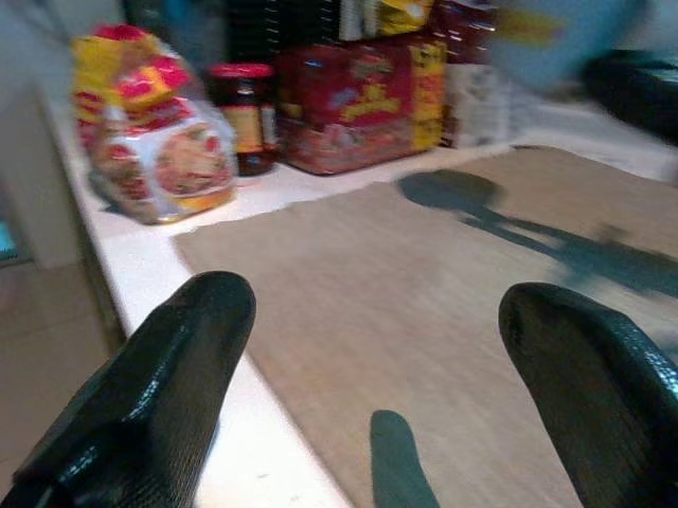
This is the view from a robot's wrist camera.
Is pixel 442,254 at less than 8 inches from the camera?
No.
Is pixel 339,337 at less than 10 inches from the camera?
Yes.
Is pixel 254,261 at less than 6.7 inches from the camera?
No.
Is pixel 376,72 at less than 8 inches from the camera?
No.
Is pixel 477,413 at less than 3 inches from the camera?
No.
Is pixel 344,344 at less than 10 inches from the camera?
Yes.
